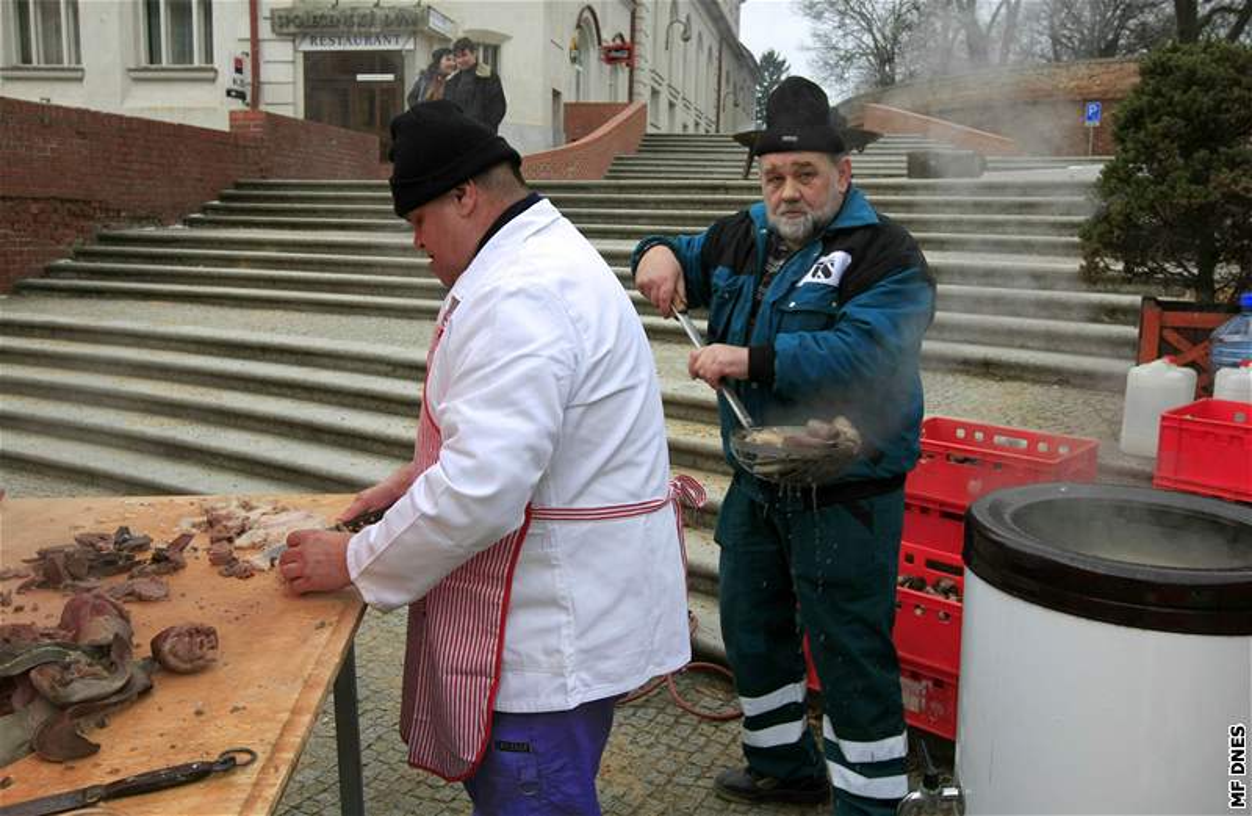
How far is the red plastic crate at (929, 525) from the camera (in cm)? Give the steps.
Edges: (904, 518), (963, 533)
True size: about 21.5 cm
Size in the image = sqrt((963 - 904)^2 + (533 - 518)^2) = 61 px
Focal length: about 970 px
Distance = focal length * true size / size in the image = 970 * 21.5 / 61 = 341.9 cm
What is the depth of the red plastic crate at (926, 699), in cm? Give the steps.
Edges: (902, 658), (951, 740)
True size: about 31.6 cm
Size in the image = sqrt((951 - 902)^2 + (740 - 658)^2) = 96 px
Distance = focal length * true size / size in the image = 970 * 31.6 / 96 = 319.3 cm
